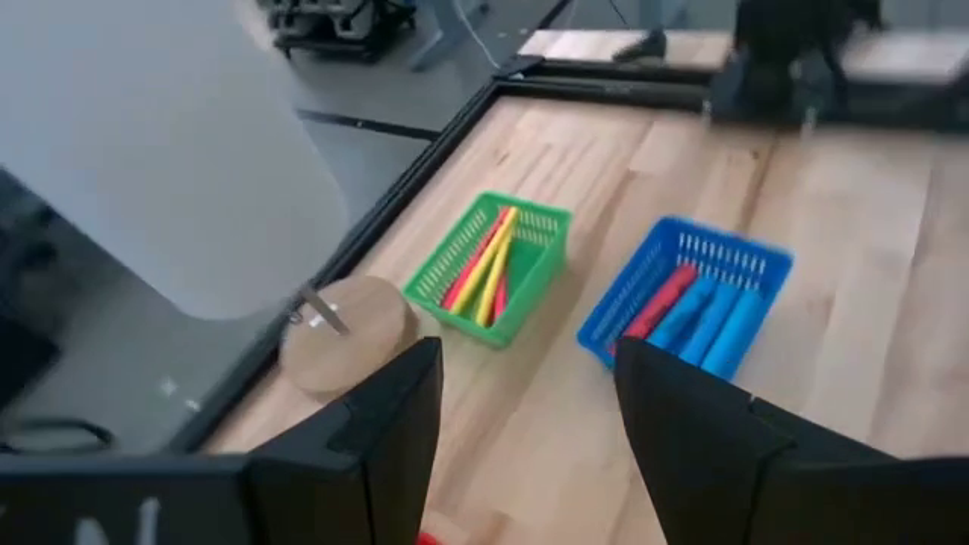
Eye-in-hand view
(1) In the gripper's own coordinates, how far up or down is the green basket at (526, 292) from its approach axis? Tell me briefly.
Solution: You'd move 0.116 meters down.
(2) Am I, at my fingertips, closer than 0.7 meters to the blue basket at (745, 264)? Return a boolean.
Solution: true
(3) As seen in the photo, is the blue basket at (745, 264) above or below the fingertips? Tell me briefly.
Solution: In the photo, the blue basket at (745, 264) is above the fingertips.
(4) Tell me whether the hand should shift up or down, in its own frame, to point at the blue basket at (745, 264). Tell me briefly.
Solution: Shift down.
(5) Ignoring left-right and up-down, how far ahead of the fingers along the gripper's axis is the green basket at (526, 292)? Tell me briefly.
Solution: 0.335 meters more.
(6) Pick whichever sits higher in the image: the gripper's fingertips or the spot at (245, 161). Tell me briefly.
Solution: The spot at (245, 161) is higher in the image.
